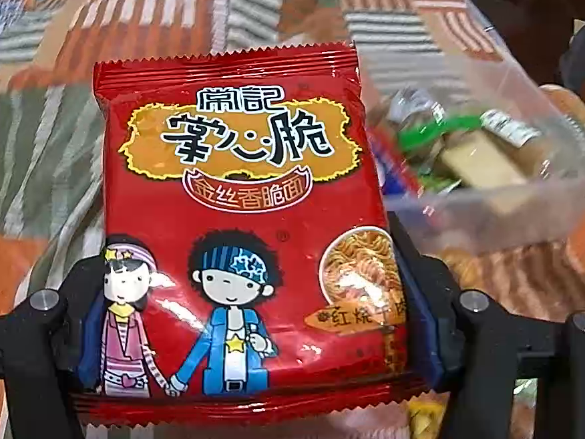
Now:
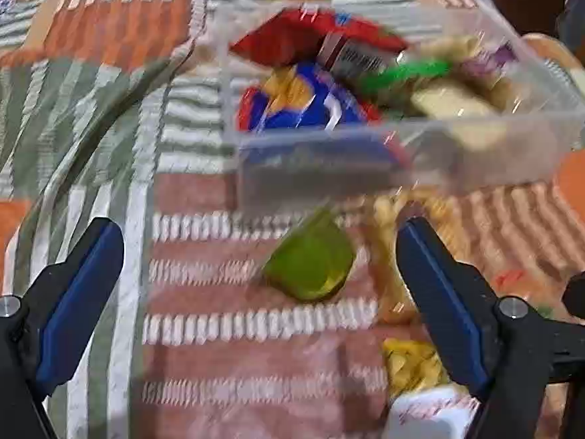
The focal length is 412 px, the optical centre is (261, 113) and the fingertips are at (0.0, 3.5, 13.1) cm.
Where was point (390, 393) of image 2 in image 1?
out of view
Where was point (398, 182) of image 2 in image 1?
[428, 246]
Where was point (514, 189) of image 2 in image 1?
[532, 248]
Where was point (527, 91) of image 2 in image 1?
[554, 155]
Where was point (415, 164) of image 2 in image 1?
[444, 228]
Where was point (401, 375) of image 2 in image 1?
[424, 435]
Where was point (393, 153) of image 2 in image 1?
[428, 221]
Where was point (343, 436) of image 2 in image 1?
out of view
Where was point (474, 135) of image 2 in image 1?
[502, 202]
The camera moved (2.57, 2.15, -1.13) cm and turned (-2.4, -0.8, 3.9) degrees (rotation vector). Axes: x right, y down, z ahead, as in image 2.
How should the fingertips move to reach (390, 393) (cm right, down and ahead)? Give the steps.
In image 1: out of view, so can't triangulate
Depth by eye ≈ 16.6 cm
Right of the camera ≈ 6.5 cm
Down from the camera ≈ 14.2 cm
Offset = (right, down, depth) - fingertips = (6.5, 14.2, 16.6) - (0.0, 3.5, 13.1) = (6.5, 10.7, 3.5) cm
Between the fingers? no
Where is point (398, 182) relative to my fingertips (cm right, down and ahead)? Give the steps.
In image 1: (428, 246)
Lens distortion: too large to triangulate
Depth by eye ≈ 24.3 cm
Right of the camera ≈ 8.5 cm
Down from the camera ≈ 4.3 cm
Offset = (right, down, depth) - fingertips = (8.5, 4.3, 24.3) - (0.0, 3.5, 13.1) = (8.5, 0.8, 11.2) cm
Between the fingers? no
